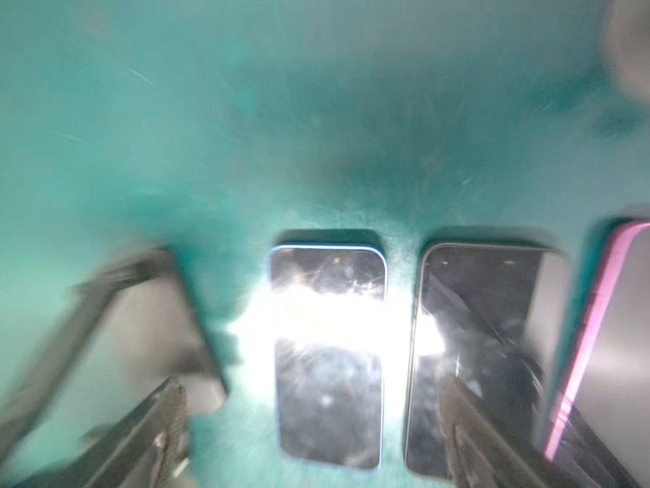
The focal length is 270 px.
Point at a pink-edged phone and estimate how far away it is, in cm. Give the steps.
Location: (624, 387)
Edges: (616, 230), (616, 462)
Apparent size = 462 - 230 = 232 px
Real size ~ 12.9 cm
Distance = focal length * real size / apparent size = 270 * 12.9 / 232 = 15.0 cm
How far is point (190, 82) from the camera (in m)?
0.174
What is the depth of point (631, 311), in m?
0.143
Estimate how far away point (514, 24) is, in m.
0.136
